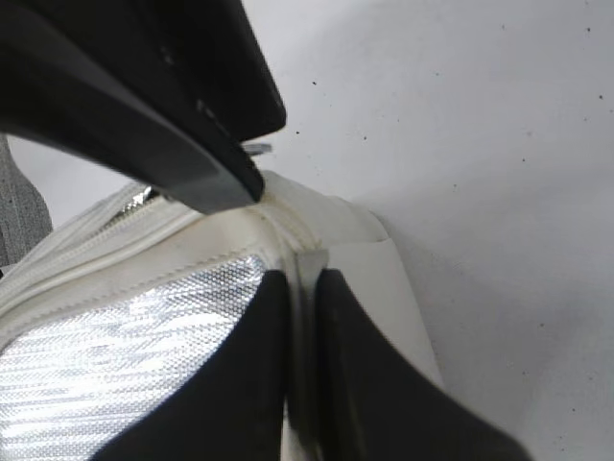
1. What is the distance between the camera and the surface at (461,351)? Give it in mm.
about 224 mm
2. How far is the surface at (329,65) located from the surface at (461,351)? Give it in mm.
about 157 mm
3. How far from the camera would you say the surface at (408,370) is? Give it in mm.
about 77 mm
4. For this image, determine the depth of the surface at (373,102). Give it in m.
about 0.239 m
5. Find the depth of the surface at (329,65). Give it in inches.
about 9.7 in
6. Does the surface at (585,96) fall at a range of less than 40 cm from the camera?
yes
